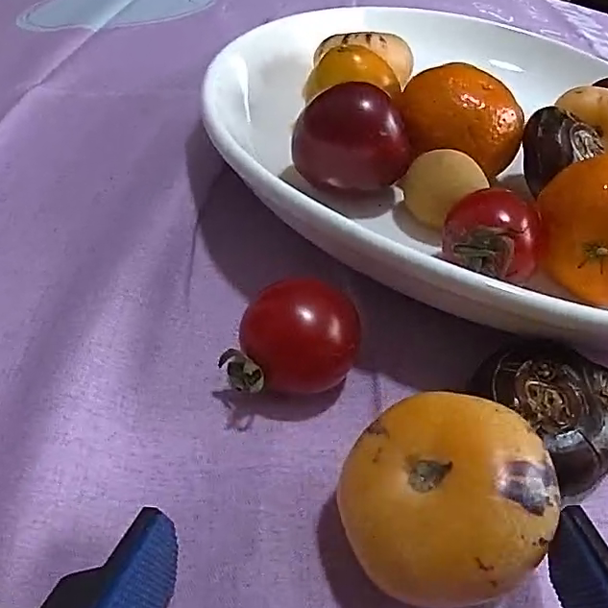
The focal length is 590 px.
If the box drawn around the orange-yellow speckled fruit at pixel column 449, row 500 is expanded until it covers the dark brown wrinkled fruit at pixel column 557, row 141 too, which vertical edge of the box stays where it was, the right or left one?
left
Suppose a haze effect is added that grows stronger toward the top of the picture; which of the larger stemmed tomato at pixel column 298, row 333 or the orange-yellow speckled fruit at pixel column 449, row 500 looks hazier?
the larger stemmed tomato
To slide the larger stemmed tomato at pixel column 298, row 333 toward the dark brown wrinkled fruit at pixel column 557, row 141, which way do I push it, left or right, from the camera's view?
right
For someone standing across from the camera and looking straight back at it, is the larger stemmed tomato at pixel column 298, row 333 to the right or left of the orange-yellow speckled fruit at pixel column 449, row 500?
right
